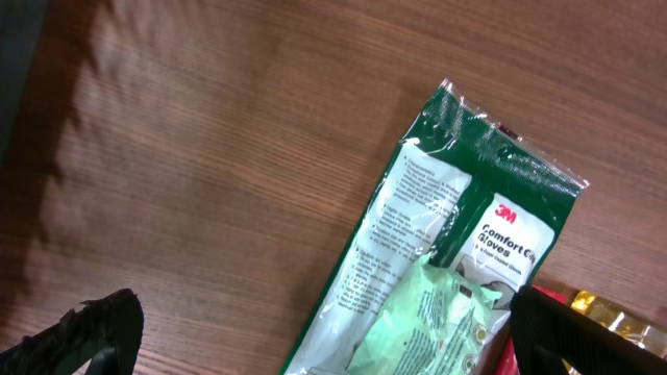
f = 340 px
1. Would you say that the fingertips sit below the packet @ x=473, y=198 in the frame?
Yes.
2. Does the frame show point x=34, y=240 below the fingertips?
No.
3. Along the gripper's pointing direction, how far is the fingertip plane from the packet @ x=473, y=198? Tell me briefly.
Around 13.2 cm to go.
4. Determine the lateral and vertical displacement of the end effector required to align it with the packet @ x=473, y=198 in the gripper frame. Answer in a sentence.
The in-plane displacement from the gripper axis to the packet @ x=473, y=198 amounts to 9.5 cm to the right and 3.5 cm down.
